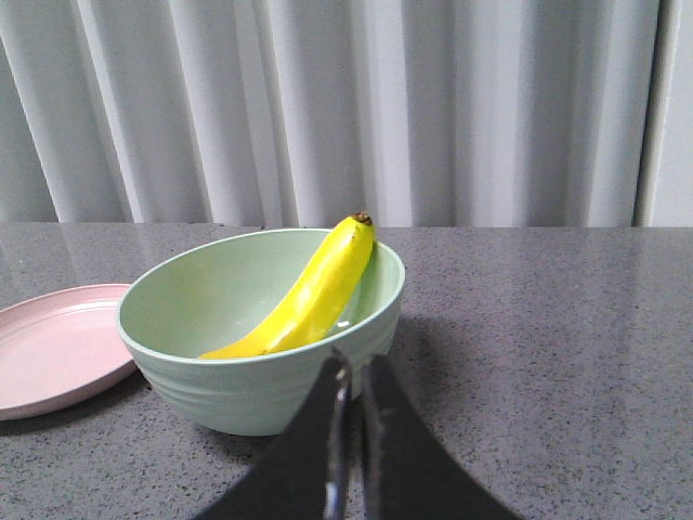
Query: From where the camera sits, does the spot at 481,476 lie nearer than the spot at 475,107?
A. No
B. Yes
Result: B. Yes
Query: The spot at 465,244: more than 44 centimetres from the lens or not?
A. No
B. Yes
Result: B. Yes
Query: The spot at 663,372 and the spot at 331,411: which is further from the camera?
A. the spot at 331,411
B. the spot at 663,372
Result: B. the spot at 663,372
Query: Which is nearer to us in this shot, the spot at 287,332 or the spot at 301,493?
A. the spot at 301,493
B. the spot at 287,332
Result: A. the spot at 301,493
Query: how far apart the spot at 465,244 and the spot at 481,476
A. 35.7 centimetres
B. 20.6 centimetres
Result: A. 35.7 centimetres
